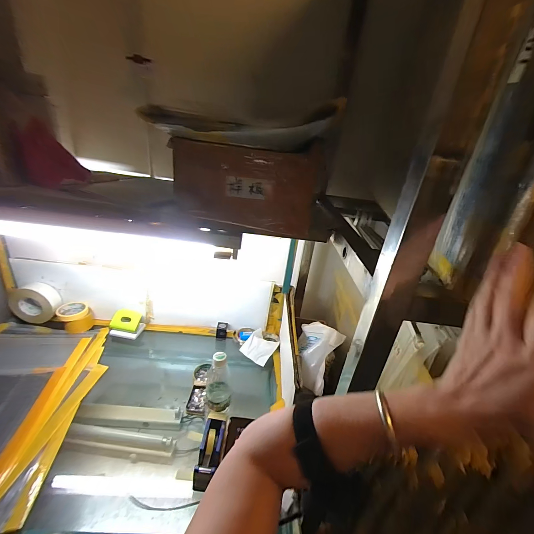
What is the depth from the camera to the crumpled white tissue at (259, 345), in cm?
101.2
